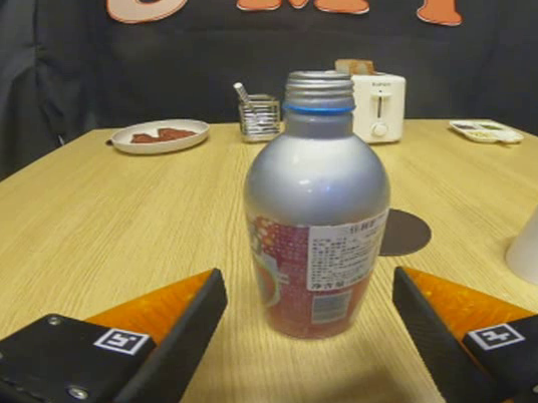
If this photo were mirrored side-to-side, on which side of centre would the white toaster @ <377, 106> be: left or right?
Left

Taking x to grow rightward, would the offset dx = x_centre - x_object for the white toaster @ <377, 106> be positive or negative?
Negative

